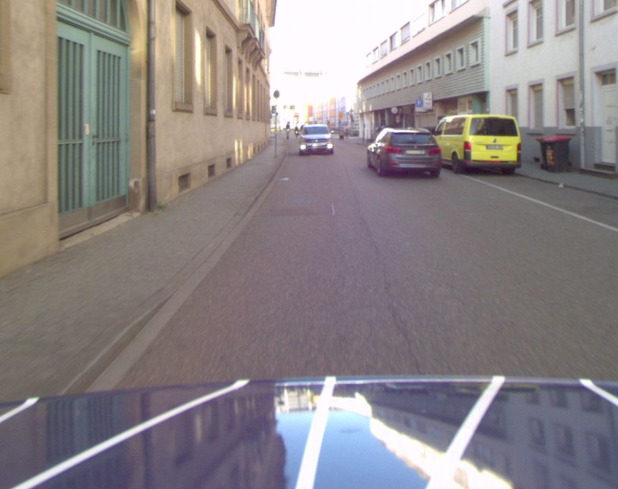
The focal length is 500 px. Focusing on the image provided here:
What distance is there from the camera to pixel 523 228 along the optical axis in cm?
805

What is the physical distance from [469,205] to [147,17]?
23.3ft

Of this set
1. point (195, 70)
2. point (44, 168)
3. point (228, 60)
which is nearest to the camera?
point (44, 168)

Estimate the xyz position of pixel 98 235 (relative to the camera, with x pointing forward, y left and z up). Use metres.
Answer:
(7.27, 2.94, 0.17)

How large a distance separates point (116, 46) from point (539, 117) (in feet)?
49.5

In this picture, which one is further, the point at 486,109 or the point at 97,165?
the point at 486,109

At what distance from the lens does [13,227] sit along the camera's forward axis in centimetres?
518

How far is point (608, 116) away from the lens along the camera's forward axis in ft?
42.4

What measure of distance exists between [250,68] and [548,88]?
12.1 m

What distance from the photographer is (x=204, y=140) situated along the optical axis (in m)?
12.2

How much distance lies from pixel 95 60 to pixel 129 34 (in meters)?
1.11

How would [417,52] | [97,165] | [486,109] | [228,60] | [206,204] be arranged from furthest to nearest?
[417,52], [486,109], [228,60], [206,204], [97,165]

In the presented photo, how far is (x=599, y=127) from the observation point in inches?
523

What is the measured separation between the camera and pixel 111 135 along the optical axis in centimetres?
758

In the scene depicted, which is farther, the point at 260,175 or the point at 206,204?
the point at 260,175

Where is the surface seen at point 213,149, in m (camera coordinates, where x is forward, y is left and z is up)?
(13.30, 2.58, 2.58)

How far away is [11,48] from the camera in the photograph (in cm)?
476

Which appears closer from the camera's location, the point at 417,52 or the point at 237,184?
the point at 237,184

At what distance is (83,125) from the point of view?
6.69 m

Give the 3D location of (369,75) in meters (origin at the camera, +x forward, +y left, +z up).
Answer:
(46.13, -5.90, 16.42)

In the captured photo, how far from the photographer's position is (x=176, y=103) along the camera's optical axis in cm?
1019

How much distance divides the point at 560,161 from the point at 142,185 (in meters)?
12.0

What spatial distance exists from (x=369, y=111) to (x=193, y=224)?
46933 mm
